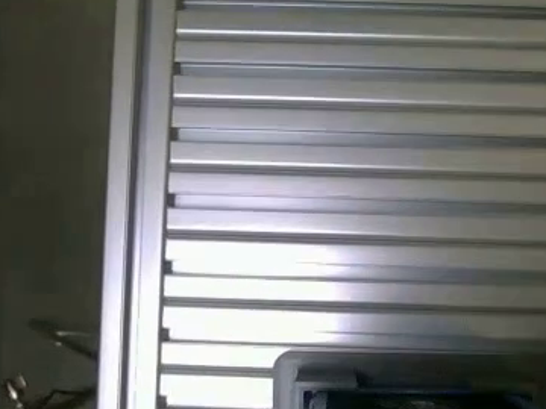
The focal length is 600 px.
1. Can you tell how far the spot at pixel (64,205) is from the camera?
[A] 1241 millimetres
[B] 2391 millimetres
A
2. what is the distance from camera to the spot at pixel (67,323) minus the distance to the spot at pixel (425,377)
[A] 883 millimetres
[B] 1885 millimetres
A
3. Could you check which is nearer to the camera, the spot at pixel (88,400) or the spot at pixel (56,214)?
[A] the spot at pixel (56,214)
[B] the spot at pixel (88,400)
B
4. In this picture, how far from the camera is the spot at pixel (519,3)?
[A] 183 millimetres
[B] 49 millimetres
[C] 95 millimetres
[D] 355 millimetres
D
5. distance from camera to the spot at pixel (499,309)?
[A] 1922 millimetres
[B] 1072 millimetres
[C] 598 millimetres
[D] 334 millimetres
D
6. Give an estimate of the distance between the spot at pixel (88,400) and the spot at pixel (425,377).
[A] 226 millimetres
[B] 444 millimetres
B
